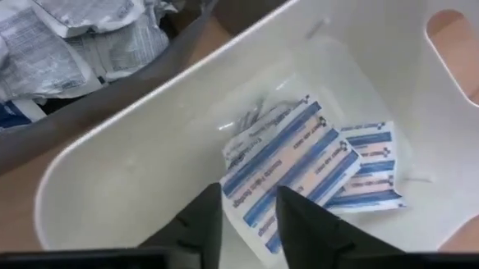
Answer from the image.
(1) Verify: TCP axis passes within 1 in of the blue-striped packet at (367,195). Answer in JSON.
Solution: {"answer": false}
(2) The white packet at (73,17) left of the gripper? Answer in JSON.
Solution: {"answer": true}
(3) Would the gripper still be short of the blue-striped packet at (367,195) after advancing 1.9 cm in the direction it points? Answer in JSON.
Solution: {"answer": true}
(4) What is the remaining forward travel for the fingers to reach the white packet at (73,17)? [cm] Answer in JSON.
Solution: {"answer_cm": 5}
